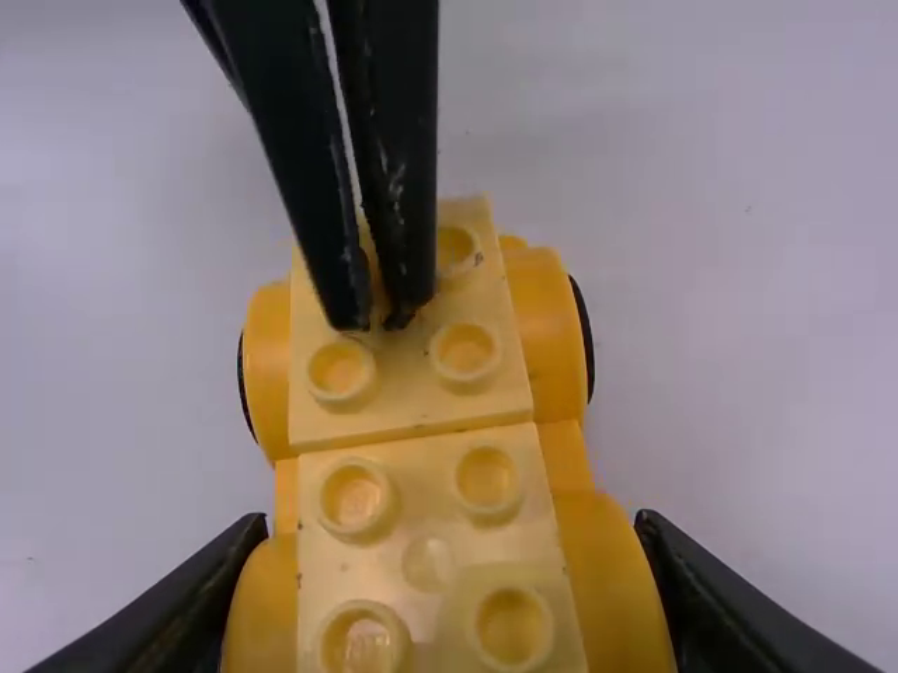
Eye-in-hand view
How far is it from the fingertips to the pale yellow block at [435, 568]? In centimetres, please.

3.0 cm.

